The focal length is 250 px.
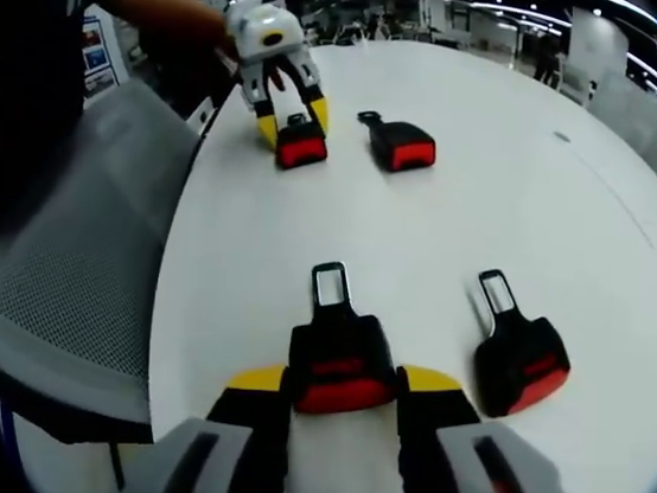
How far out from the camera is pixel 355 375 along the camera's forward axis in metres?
0.10

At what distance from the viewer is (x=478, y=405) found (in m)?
0.10

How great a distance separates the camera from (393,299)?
149 mm

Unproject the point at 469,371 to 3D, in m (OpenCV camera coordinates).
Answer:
(0.079, 0.069, 0.112)

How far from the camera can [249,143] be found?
321 millimetres

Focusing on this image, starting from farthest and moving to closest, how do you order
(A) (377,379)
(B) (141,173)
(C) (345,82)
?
(C) (345,82) → (B) (141,173) → (A) (377,379)

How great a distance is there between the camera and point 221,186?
0.26 metres

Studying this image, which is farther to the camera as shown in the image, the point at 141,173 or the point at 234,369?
the point at 141,173

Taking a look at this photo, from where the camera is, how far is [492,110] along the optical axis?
1.073 ft

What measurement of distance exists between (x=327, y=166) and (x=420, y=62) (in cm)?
70.9

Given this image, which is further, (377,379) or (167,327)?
(167,327)

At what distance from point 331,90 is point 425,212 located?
387mm

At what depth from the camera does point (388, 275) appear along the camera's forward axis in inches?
6.30

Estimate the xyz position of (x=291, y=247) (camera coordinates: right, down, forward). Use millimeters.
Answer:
(-28, 0, 188)

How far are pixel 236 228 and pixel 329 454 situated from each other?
7.39 inches

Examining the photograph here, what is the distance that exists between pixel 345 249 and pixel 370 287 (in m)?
0.04

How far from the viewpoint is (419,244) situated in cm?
17.2

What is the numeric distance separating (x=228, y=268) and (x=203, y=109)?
2.863 feet

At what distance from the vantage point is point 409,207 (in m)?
0.20

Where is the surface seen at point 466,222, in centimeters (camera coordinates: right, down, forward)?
(11.0, -2.1, 17.8)

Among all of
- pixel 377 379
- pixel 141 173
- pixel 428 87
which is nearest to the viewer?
pixel 377 379

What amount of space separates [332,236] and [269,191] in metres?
0.09

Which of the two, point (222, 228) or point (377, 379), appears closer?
point (377, 379)
